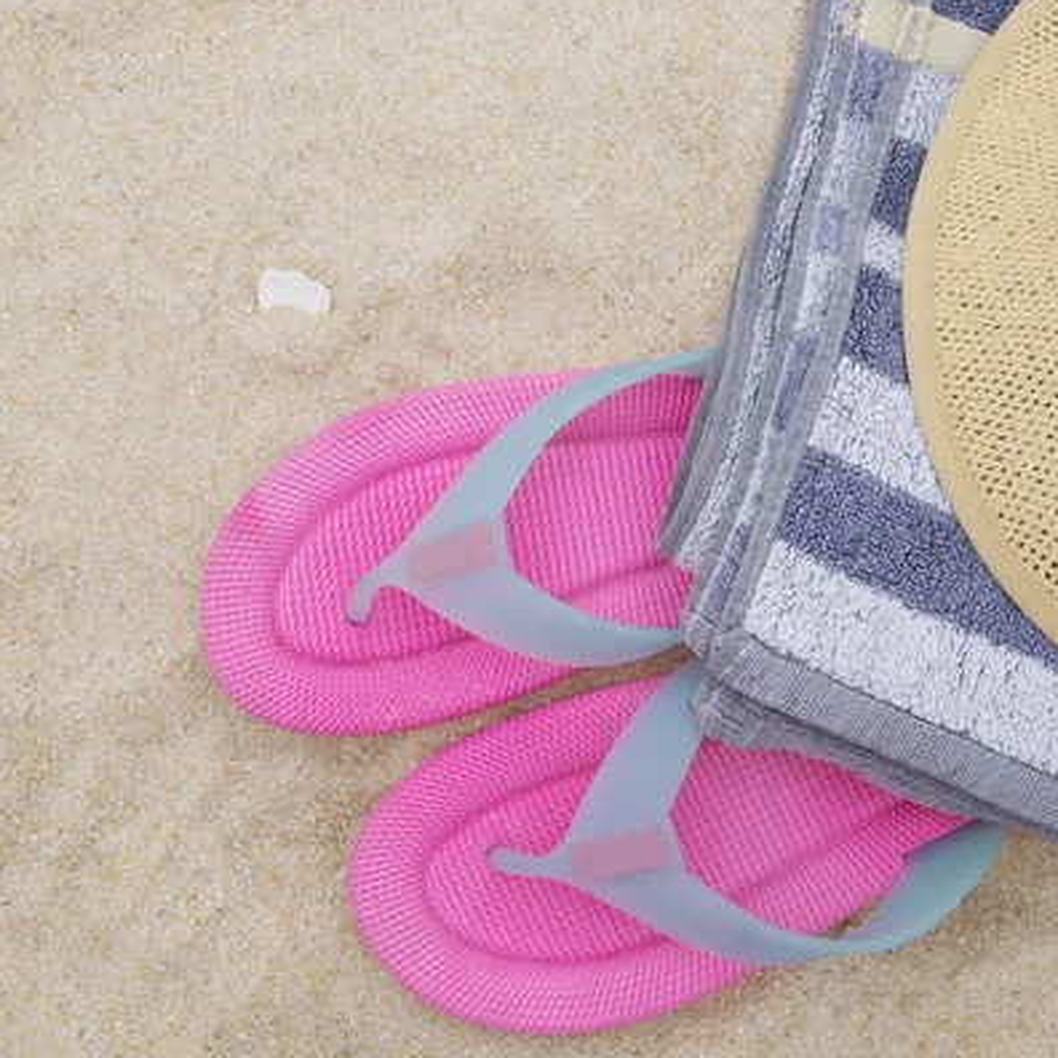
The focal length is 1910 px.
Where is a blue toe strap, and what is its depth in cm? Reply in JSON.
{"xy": [690, 909], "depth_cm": 55.2}
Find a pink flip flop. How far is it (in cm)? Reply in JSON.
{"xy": [637, 866], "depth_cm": 55.2}
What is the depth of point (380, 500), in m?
0.583
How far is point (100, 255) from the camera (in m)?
0.590
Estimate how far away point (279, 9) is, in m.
0.599
